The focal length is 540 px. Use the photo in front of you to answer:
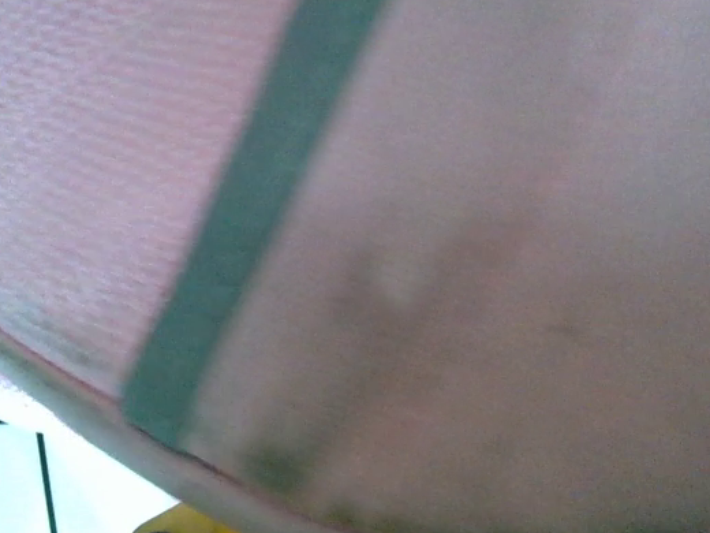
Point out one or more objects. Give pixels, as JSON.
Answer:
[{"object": "grey strip", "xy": [262, 205]}]

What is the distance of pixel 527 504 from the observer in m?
0.074

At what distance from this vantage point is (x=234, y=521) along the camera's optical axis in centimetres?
6.8

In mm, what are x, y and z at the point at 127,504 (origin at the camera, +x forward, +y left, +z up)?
(212, 93, -97)

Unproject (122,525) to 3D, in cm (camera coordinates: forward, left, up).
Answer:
(21.3, 9.6, -10.6)

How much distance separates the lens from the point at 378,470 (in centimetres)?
7.5

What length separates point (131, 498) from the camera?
0.694 ft

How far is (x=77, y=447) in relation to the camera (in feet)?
0.716

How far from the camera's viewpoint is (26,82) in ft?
0.286

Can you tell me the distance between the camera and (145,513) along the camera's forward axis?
0.210 meters

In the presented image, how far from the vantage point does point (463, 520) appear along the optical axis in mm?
68
